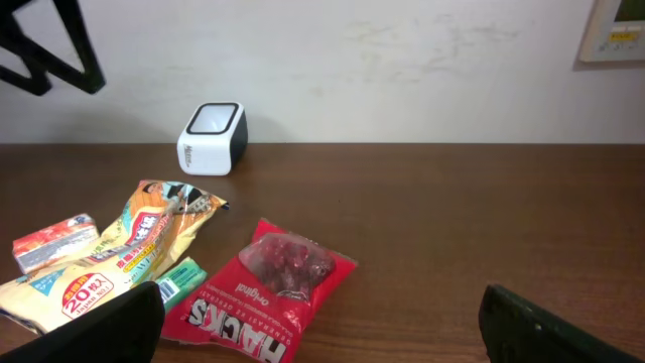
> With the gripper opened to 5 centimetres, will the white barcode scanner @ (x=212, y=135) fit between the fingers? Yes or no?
No.
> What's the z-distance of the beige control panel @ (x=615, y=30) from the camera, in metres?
Close to 0.48 metres.
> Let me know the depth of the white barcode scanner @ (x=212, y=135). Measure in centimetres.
Around 52 centimetres.
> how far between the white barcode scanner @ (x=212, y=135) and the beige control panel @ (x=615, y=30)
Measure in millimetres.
They're about 627 millimetres apart.
